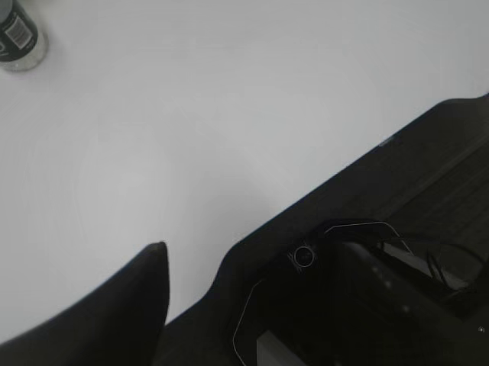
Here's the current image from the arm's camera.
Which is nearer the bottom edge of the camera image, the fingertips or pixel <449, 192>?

The fingertips

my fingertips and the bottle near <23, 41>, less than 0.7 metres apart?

Yep

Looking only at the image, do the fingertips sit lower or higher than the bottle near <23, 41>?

Lower

